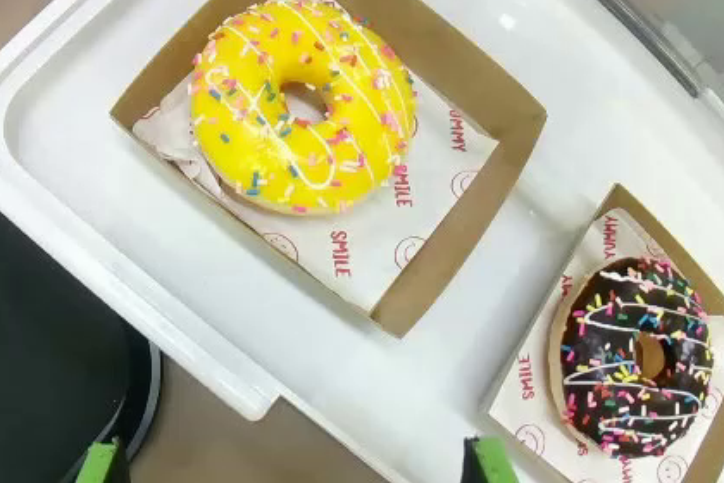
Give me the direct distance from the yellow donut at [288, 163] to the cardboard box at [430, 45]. Around 9.7 cm, point to point.
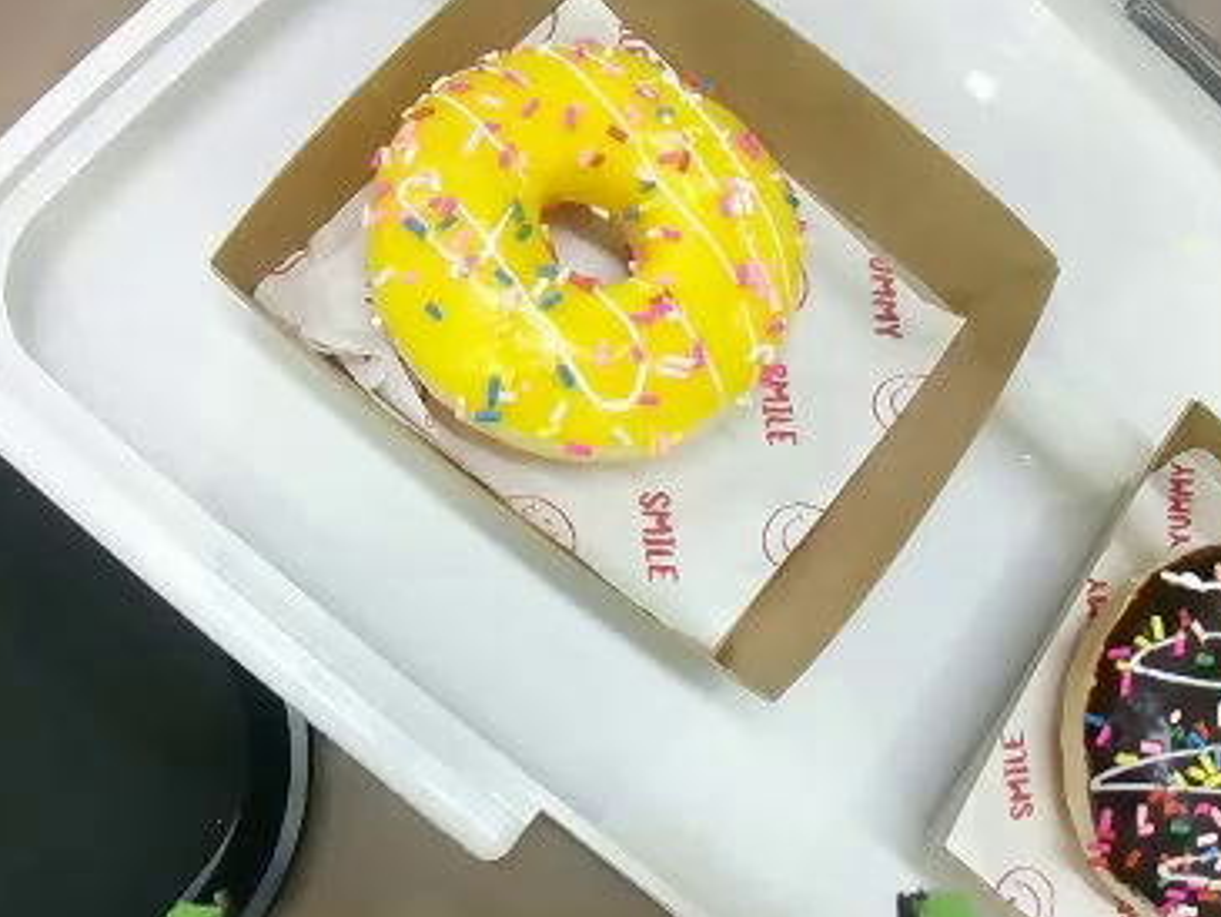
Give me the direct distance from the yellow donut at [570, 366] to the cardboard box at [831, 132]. Around 9.7 cm, point to point.
